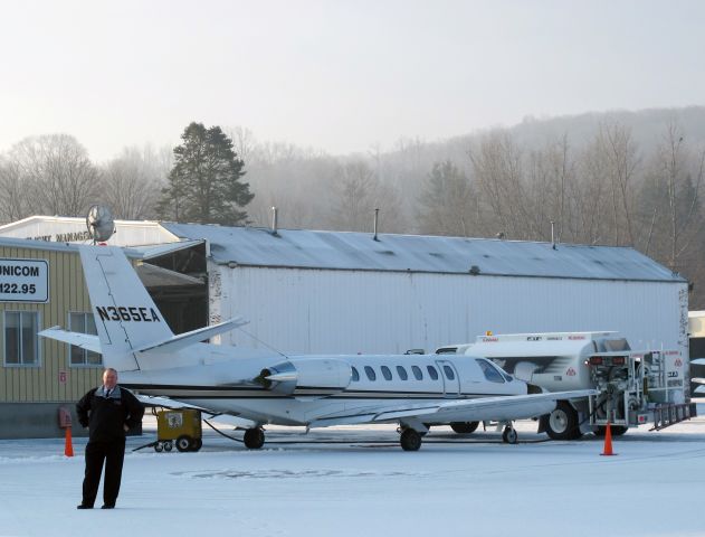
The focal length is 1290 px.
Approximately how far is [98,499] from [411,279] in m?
33.3

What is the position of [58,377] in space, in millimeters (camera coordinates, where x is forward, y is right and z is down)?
(36094, -8253, 3060)

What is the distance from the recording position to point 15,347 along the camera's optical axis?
35250mm

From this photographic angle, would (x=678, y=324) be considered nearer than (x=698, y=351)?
Yes

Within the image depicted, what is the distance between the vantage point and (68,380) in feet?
119

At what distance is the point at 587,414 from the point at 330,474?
1285 centimetres

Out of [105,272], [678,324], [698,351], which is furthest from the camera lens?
[698,351]

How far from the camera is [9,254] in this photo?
115 ft

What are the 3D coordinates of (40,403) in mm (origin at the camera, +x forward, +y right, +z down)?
(35469, -8604, 3716)

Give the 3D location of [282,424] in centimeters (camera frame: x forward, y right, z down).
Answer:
(2991, -164, 363)

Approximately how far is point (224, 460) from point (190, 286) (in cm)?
2154

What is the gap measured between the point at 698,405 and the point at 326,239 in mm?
17175

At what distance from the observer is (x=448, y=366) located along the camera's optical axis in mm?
32625

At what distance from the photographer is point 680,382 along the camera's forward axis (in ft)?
112

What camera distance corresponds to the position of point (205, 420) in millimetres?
31719

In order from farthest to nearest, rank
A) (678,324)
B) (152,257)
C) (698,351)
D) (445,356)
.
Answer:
(698,351) > (678,324) > (152,257) > (445,356)

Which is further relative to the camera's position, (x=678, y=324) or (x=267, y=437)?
(x=678, y=324)

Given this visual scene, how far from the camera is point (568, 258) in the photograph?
57812 mm

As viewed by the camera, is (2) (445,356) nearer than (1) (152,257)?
Yes

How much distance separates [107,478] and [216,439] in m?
20.1

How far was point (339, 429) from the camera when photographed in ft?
142

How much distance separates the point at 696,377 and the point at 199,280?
31061 mm

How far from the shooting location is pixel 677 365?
34.1 metres
